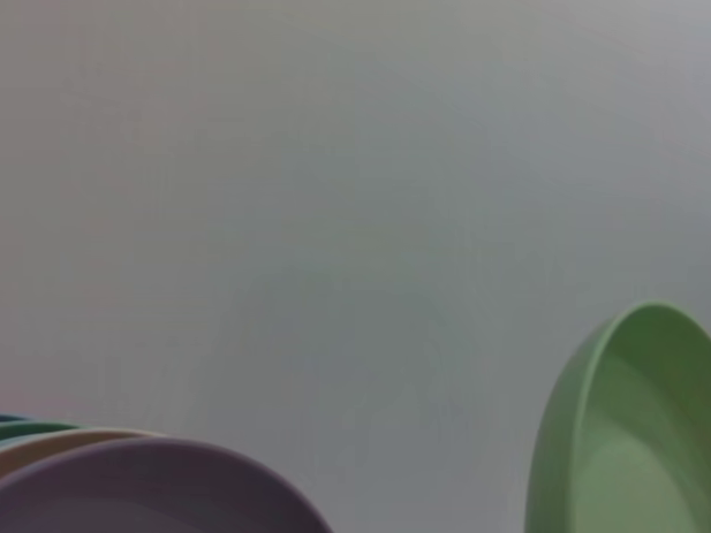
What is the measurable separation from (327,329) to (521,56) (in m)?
0.254

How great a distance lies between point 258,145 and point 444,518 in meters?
0.275

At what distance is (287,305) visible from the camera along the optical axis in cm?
43.8

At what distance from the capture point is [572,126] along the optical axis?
1.764 ft

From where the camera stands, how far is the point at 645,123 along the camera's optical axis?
0.565m

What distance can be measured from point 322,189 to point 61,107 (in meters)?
0.162

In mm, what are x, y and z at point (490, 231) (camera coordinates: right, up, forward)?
(96, 25, 503)

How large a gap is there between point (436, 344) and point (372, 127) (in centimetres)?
15.3

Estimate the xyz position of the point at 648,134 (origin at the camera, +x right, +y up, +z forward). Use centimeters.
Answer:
(23.2, 10.6, 56.6)

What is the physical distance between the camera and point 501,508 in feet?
1.618

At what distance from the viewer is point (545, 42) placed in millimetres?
534

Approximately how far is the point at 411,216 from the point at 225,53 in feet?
0.524

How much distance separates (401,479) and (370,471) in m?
0.023

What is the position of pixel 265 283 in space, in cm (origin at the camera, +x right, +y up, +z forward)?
(-5.6, -1.1, 43.6)

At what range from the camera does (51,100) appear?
1.356 feet

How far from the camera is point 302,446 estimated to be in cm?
44.2

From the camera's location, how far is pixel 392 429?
0.463 metres

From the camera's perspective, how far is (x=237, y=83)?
1.441 ft
